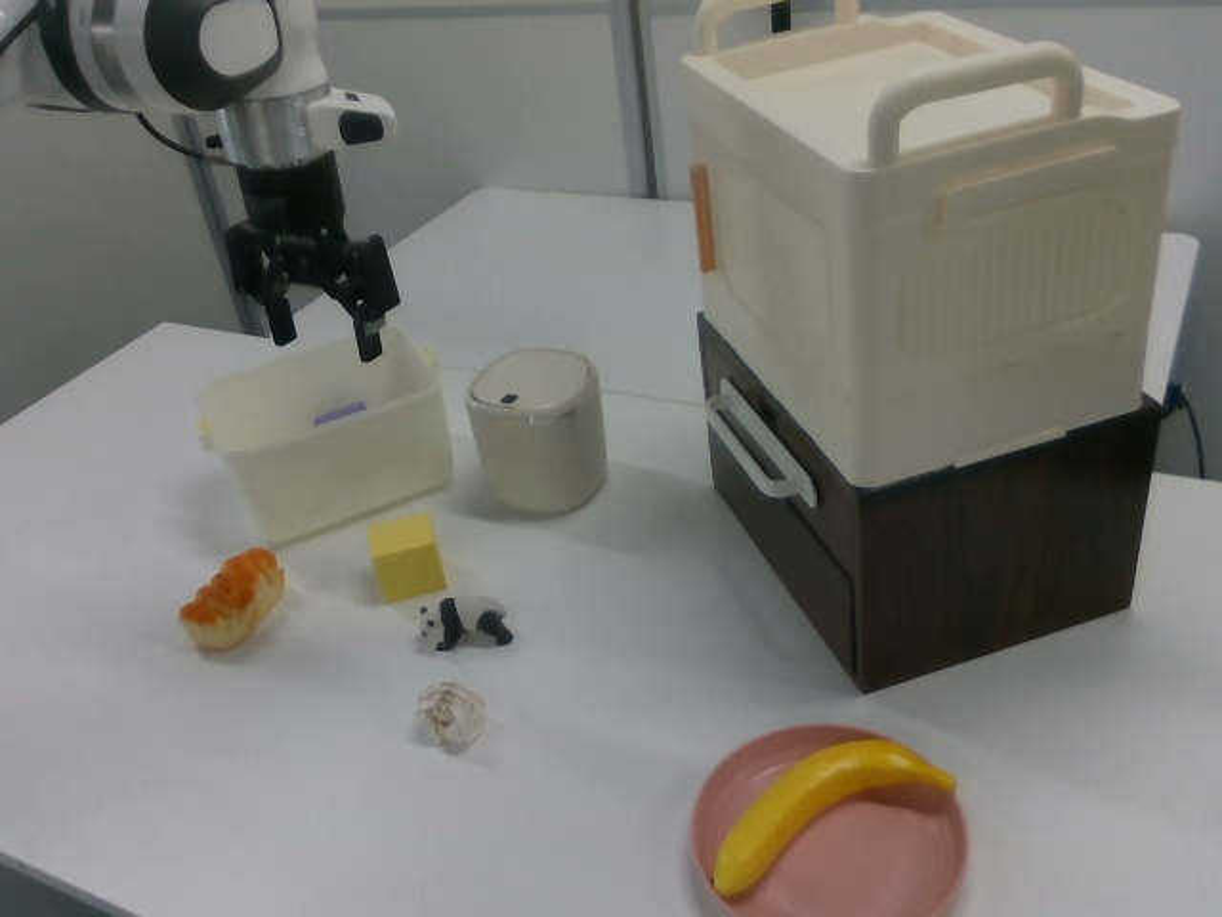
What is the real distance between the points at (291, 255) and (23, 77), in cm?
22.7
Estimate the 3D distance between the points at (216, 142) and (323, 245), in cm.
10.7
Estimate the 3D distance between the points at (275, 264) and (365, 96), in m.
0.151
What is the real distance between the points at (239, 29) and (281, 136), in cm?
9.8
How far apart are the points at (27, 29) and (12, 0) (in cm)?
2.1
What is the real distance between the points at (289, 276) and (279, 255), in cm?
2.4
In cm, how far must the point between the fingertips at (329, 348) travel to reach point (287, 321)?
4.7
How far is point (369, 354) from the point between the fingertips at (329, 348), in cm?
5.0
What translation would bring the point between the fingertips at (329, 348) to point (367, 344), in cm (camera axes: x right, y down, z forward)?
3.9, 0.0, -3.4
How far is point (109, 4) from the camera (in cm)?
72.7
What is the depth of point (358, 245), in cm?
88.8
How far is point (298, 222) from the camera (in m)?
0.882
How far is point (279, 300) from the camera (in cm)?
97.8
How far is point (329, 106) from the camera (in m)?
0.852
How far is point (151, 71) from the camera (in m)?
0.730
